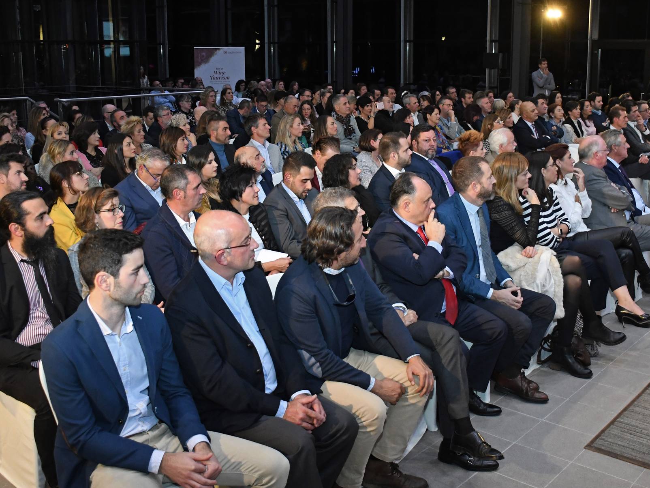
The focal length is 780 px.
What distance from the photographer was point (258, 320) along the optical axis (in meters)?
3.25

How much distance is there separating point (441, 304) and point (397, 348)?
0.58m

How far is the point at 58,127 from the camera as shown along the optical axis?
6.91 meters

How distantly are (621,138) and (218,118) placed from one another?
354cm

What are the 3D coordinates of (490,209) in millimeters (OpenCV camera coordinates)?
(1049, -220, 4914)

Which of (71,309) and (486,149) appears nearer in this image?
(71,309)

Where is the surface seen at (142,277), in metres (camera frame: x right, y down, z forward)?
(-0.65, 0.12, 2.84)

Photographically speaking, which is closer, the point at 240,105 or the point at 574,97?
the point at 240,105

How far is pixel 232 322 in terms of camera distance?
3092 millimetres

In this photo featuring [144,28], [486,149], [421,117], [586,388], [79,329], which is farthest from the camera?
[144,28]

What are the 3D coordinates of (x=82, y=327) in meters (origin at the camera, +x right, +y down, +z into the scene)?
(-0.85, 0.29, 2.78)

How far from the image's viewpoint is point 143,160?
5.16m

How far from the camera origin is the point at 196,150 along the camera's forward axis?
532 cm

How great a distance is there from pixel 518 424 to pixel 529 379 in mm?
465

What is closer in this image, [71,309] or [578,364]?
[71,309]

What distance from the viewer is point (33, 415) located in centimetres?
344

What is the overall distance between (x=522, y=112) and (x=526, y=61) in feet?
27.0

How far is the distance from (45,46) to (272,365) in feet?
43.2

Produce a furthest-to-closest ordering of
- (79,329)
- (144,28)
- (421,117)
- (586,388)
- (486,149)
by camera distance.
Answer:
(144,28) > (421,117) > (486,149) > (586,388) > (79,329)

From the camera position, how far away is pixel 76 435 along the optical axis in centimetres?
273

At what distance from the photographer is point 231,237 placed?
3.09m

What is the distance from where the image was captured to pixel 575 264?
498 centimetres

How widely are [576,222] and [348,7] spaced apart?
13.4 m
